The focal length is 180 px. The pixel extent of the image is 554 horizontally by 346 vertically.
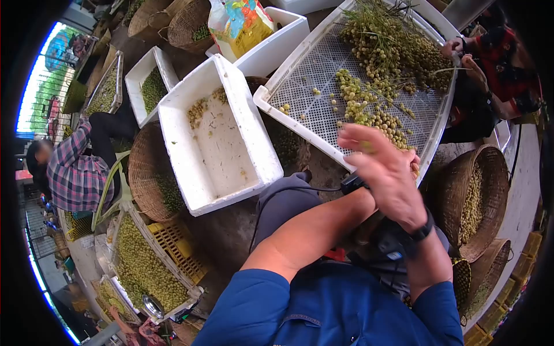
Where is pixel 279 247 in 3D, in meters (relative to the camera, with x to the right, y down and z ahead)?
(-0.009, 0.123, 0.263)

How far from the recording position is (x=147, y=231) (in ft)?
1.969

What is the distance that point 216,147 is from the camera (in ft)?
2.077

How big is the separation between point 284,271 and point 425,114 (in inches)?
27.07

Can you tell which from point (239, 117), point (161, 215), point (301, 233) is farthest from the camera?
point (161, 215)

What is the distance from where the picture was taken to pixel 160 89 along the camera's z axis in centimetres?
80.8

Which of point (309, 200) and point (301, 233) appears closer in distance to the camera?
point (301, 233)

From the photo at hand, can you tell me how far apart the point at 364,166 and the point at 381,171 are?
0.023m

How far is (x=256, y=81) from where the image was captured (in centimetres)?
67.5

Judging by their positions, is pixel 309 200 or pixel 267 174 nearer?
pixel 309 200

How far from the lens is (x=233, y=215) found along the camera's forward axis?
2.911 ft

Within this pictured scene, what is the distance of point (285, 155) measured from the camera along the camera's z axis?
0.789m

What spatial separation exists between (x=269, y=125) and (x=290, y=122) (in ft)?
1.096

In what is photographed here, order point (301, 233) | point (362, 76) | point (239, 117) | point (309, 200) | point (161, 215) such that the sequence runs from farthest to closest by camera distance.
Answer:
point (161, 215), point (362, 76), point (239, 117), point (309, 200), point (301, 233)

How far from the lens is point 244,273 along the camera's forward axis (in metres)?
0.228

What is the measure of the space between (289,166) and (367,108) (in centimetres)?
41.7

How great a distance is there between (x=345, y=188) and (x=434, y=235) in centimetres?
19.6

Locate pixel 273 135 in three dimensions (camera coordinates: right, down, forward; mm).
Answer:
(-52, -158, 800)

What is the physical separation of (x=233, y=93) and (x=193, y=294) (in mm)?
787

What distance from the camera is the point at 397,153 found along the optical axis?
18.9cm

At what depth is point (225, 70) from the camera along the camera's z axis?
1.434 ft

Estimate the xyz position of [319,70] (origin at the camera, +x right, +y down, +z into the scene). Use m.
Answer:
(0.116, -0.337, 0.520)
